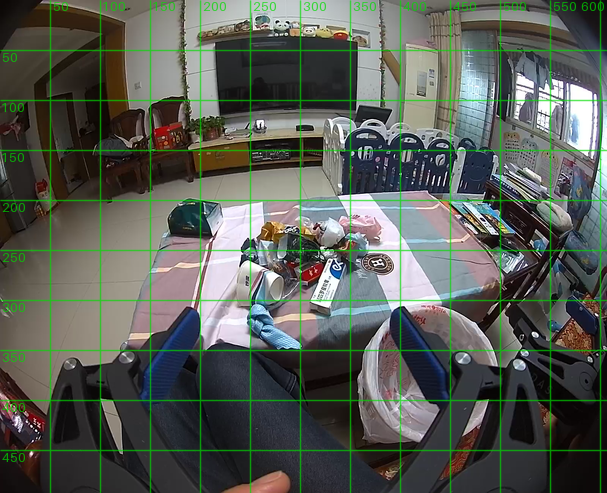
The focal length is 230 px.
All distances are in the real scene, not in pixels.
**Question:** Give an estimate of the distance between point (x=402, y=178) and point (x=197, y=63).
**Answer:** 2.538 metres

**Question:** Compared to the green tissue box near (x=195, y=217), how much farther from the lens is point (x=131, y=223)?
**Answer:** 1.117 metres

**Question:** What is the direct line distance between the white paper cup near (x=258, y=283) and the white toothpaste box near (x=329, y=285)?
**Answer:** 0.139 metres

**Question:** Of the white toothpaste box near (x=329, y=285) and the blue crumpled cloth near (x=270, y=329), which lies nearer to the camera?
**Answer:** the blue crumpled cloth

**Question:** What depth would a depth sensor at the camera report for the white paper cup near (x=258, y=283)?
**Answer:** 0.421 metres

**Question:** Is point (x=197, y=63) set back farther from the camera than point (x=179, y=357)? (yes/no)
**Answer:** yes

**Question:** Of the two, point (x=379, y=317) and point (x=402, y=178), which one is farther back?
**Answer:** point (x=402, y=178)

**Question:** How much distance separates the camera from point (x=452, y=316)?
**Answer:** 0.381 metres

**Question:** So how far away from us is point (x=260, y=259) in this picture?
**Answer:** 0.478 metres

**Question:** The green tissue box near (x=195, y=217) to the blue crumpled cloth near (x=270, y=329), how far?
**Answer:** 0.405 metres

